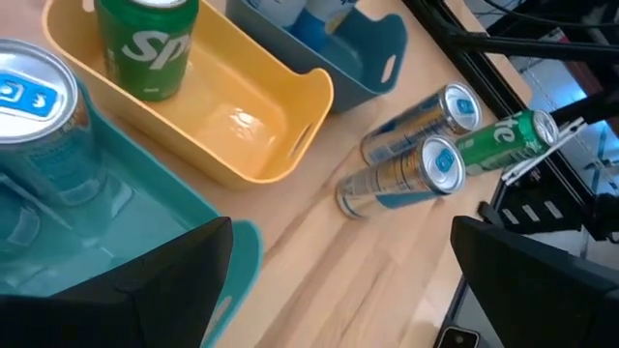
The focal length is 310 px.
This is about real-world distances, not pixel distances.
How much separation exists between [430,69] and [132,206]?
1.639ft

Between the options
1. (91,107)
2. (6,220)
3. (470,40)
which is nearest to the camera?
(6,220)

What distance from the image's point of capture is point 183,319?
8.0 centimetres

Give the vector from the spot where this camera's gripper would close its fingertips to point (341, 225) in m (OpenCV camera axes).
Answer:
(0.025, 0.038, 0.259)

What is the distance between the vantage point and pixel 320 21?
34.8cm

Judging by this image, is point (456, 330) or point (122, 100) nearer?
point (122, 100)

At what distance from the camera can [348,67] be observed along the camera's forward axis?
0.439m

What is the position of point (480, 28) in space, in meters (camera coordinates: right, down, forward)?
(0.355, -0.314, 0.656)

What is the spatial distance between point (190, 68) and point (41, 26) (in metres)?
0.126

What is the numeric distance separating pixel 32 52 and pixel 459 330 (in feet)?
1.481

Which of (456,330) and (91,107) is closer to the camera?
(91,107)

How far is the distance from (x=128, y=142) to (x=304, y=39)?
0.758 feet

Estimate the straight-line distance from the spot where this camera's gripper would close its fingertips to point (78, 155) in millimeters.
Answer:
171

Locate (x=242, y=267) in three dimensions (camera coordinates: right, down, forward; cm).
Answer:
(-5.5, 7.0, 24.4)

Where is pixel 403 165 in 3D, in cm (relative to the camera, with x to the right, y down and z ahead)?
(8.1, -1.0, 27.8)

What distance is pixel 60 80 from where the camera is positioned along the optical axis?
0.153 metres

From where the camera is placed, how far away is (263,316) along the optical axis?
298 millimetres

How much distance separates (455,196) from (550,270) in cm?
44.3

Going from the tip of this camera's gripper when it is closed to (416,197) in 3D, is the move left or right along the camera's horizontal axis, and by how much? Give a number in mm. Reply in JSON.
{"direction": "right", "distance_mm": 86}

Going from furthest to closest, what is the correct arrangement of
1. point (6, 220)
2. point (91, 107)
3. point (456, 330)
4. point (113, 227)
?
1. point (456, 330)
2. point (113, 227)
3. point (91, 107)
4. point (6, 220)

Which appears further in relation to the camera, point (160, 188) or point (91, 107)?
point (160, 188)

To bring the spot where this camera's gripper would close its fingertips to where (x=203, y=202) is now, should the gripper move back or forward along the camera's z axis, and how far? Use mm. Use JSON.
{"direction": "forward", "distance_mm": 143}

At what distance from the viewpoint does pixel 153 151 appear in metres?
0.292

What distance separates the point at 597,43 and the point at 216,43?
2.013 ft

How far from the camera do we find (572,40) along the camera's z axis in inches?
21.61

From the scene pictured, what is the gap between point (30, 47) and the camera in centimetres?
15.0

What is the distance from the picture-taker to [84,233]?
0.249 metres
